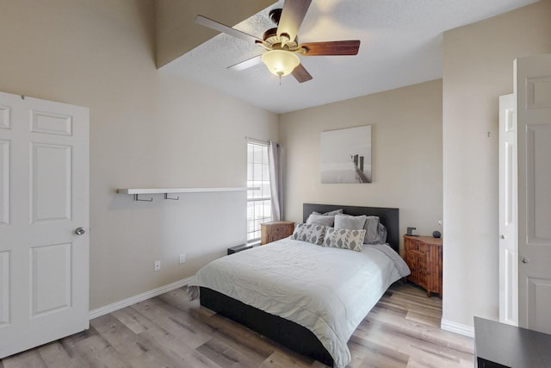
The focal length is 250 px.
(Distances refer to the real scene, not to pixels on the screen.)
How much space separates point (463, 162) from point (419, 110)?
4.99ft

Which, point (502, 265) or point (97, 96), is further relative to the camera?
point (97, 96)

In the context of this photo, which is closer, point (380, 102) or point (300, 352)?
point (300, 352)

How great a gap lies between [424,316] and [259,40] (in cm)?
297

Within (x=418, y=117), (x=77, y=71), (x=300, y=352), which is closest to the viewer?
(x=300, y=352)

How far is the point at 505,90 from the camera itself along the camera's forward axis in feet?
6.77

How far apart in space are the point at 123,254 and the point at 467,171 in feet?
11.6

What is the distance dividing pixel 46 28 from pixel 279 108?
3161mm

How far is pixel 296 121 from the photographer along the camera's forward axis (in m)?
4.73

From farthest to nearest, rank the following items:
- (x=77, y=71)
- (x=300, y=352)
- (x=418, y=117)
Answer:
(x=418, y=117)
(x=77, y=71)
(x=300, y=352)

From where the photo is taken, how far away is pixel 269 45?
1.85 metres

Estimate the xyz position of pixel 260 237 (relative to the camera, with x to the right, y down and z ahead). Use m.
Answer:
(-0.28, 0.99, 4.62)

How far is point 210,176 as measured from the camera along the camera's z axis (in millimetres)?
3689

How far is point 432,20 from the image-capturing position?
82.9 inches

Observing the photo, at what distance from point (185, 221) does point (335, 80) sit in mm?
2761

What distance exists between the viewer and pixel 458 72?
7.39 feet

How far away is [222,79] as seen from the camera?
11.0 feet

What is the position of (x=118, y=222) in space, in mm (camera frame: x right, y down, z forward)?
(-1719, 424, 2730)

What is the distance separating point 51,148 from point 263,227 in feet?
9.84

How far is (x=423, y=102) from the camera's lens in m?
3.44

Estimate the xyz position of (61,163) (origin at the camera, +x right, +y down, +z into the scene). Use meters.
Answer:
(-1.88, -0.18, 2.19)

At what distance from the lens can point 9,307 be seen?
194 centimetres

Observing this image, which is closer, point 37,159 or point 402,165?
point 37,159
